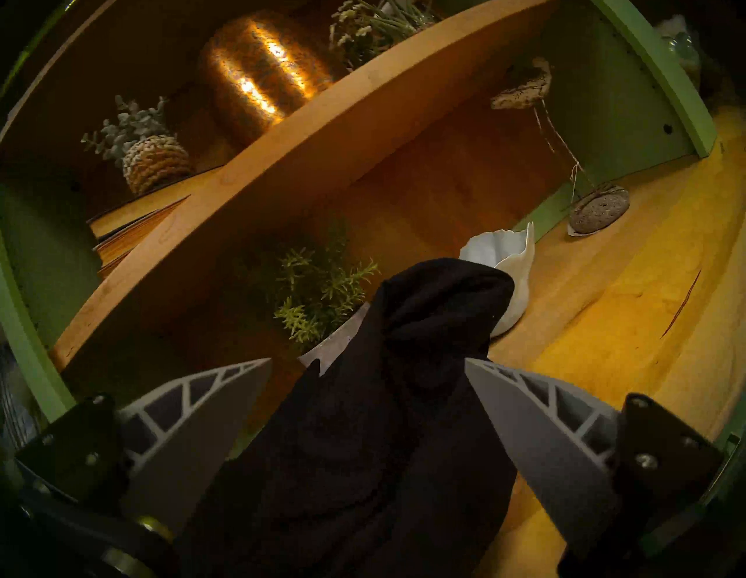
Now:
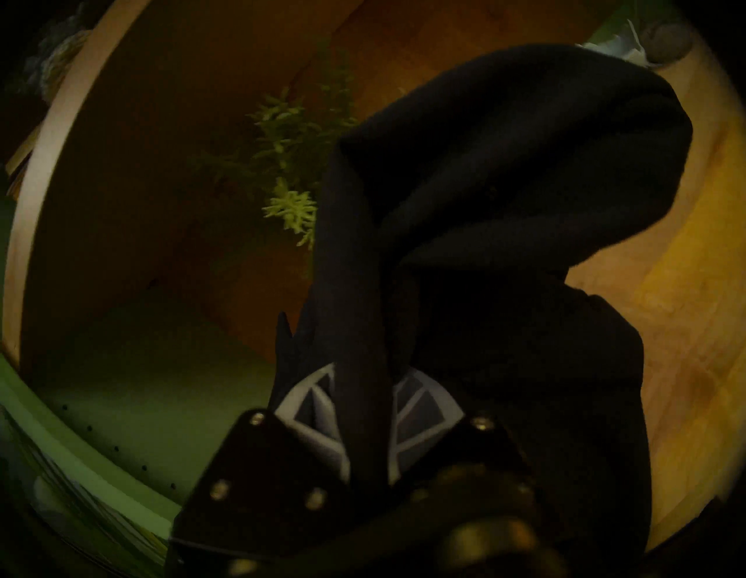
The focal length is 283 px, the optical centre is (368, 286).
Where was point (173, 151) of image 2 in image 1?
[221, 256]
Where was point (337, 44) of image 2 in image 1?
[346, 197]
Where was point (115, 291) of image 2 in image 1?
[140, 334]
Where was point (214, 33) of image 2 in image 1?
[267, 201]
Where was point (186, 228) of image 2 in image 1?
[205, 299]
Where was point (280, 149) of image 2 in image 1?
[292, 280]
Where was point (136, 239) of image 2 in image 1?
[172, 303]
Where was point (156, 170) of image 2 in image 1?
[206, 266]
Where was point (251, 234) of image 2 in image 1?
[253, 315]
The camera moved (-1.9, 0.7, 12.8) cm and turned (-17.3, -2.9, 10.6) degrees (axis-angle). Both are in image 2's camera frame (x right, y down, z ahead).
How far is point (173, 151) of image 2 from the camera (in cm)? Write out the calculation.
In image 1: (221, 256)
Lens distortion: too large to triangulate
Depth by eye ≈ 22.7 cm
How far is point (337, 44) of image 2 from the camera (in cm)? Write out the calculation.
In image 1: (346, 197)
Lens distortion: too large to triangulate
Depth by eye ≈ 32.6 cm
